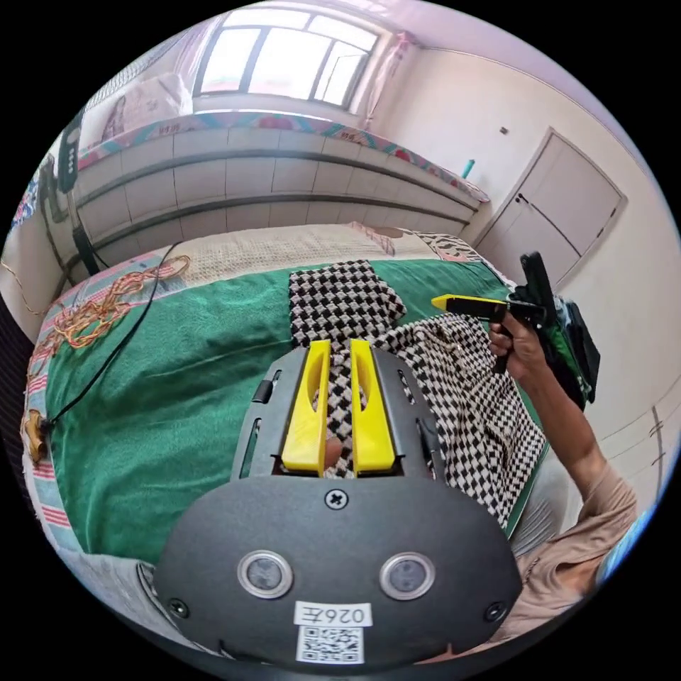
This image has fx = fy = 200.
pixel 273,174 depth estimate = 69.0 cm
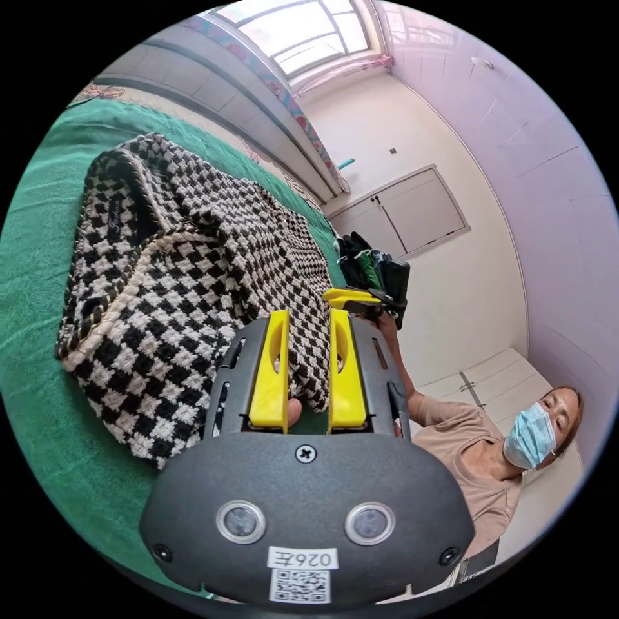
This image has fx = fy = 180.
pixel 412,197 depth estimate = 201.8 cm
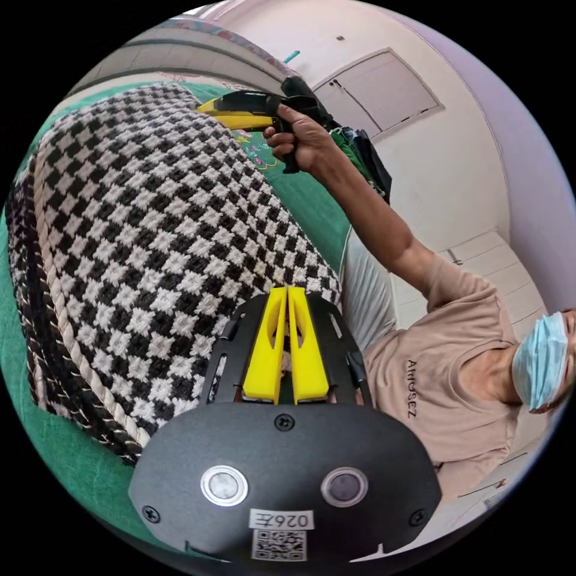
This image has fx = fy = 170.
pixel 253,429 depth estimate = 4.3 cm
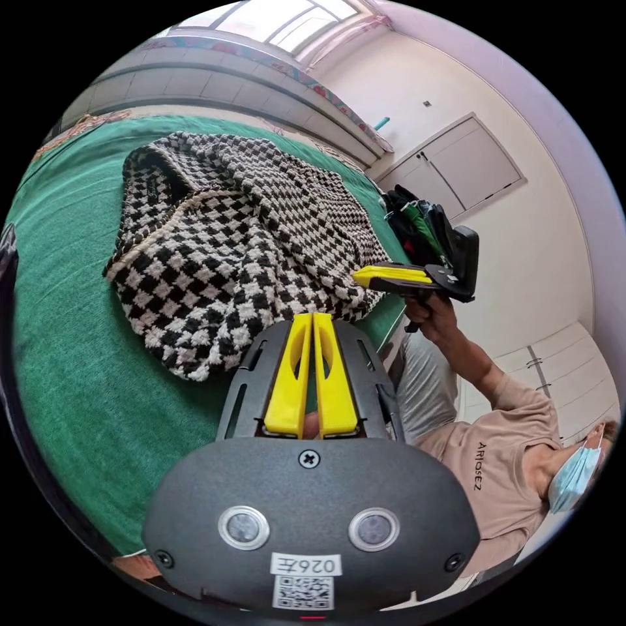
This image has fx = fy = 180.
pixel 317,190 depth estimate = 44.4 cm
